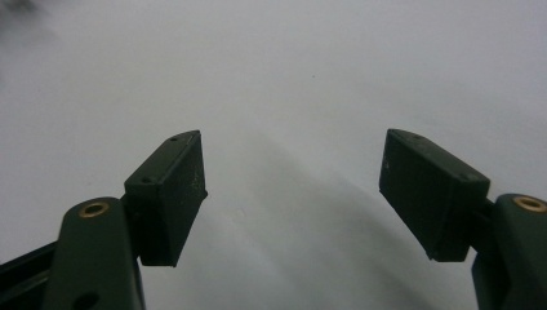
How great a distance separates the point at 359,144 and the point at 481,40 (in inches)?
3.73

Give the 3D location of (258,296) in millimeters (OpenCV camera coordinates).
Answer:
(-6, 56, 111)

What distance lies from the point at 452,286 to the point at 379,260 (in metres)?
0.026

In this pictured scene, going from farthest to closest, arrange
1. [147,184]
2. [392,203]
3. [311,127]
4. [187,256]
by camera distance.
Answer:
[311,127]
[187,256]
[392,203]
[147,184]

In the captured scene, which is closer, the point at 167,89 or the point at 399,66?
the point at 399,66

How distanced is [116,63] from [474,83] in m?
0.231

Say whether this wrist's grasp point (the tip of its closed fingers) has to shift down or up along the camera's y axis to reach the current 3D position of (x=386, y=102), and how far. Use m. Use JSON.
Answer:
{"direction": "up", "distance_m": 0.034}

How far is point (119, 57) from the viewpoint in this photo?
212 mm

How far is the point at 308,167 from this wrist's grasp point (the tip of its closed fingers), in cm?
2.5

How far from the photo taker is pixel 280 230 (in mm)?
123

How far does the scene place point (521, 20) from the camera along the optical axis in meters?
0.155

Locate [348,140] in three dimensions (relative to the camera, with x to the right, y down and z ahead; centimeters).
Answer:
(3.8, -0.7, 14.0)

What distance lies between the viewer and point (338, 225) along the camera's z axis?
120mm

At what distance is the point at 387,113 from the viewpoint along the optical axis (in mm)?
143

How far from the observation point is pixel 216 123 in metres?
0.160

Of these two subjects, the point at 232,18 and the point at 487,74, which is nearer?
the point at 487,74

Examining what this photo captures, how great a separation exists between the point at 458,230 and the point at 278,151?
86 millimetres

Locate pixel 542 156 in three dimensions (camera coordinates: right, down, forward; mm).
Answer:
(114, 1, 118)

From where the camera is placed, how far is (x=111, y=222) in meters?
0.064

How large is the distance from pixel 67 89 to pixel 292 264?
0.204 metres

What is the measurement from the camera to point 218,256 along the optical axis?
4.79 inches

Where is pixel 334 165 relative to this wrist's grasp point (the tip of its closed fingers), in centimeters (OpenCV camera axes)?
(2.1, -0.1, 2.2)

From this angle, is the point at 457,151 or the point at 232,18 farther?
the point at 232,18

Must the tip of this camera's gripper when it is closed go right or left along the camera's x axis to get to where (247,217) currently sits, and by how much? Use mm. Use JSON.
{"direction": "left", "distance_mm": 21}

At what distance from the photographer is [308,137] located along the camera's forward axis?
0.474ft

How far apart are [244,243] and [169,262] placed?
5.1 centimetres

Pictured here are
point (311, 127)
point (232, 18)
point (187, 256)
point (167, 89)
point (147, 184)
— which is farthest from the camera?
point (232, 18)
